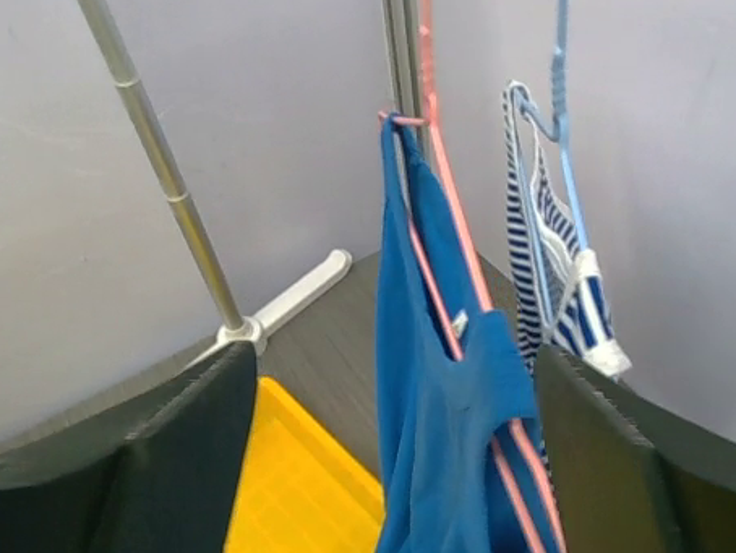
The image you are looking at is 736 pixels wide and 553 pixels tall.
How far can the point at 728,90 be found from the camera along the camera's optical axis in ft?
1.451

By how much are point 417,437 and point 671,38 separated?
0.354 metres

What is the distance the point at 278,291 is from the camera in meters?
0.901

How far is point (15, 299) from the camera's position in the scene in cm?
71.1

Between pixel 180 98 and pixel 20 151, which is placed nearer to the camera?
pixel 20 151

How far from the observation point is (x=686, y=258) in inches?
21.92

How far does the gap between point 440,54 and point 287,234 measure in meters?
0.303

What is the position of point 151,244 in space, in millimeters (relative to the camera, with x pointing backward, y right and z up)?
(-759, -252, 38)

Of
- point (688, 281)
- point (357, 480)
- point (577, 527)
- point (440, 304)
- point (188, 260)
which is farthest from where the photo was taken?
point (188, 260)

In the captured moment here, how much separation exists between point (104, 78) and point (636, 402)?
0.643 metres

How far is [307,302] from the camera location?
0.862 m

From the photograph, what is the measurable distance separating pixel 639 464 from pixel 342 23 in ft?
2.358

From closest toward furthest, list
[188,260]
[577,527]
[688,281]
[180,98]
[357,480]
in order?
[577,527] → [688,281] → [357,480] → [180,98] → [188,260]

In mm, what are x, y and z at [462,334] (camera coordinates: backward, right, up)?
(-360, 54, -33)

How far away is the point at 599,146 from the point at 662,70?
113mm

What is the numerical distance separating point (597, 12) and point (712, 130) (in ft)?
0.451

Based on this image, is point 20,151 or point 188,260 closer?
point 20,151

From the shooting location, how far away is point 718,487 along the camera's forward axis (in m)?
0.061

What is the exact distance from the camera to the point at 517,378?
0.818 feet

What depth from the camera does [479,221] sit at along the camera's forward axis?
0.860 m

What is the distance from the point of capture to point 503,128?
71.2cm

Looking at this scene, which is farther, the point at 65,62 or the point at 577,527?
the point at 65,62

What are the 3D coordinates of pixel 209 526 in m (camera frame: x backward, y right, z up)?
(-0.109, -0.027, -0.043)
